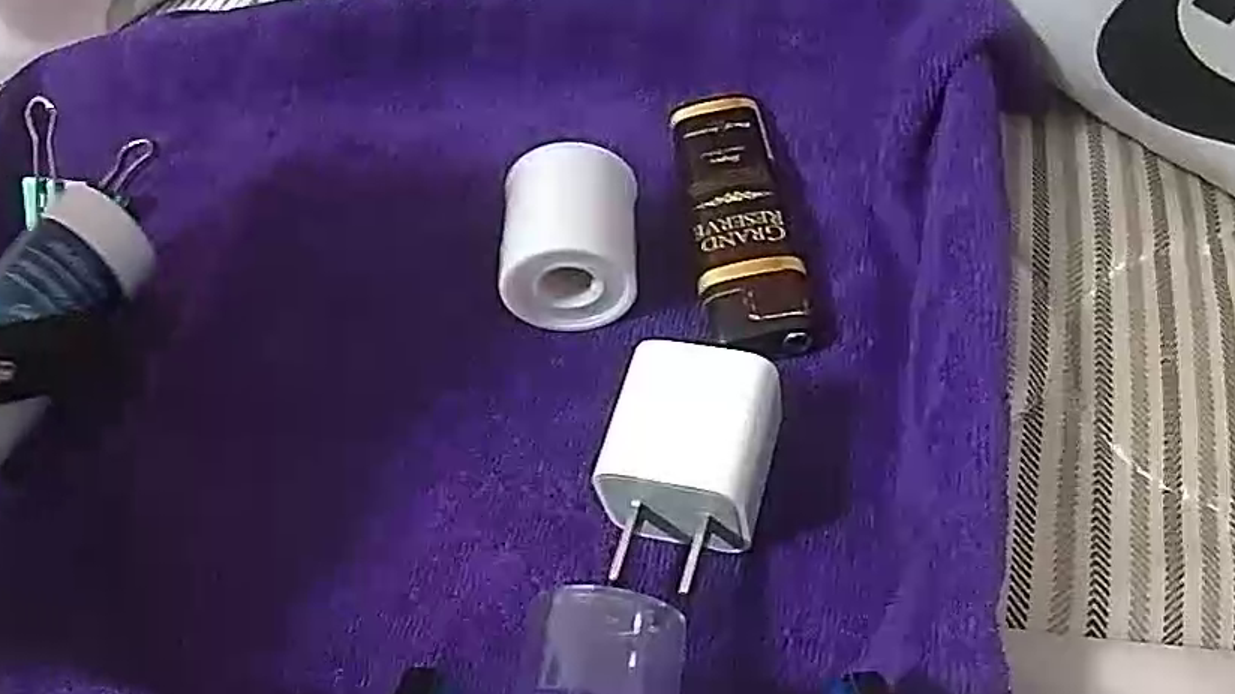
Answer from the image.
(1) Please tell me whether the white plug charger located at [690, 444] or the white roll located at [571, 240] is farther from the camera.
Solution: Farther: the white roll
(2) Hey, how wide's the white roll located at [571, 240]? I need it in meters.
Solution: Something like 0.028 meters.
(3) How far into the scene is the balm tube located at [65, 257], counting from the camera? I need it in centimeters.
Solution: 19.6 centimeters or so.
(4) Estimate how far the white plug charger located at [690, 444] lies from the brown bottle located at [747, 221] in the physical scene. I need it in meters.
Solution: ~0.068 meters
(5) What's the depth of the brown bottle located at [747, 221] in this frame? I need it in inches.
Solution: Looks like 7.8 inches.
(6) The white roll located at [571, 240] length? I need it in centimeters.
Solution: It comes to about 4.2 centimeters.
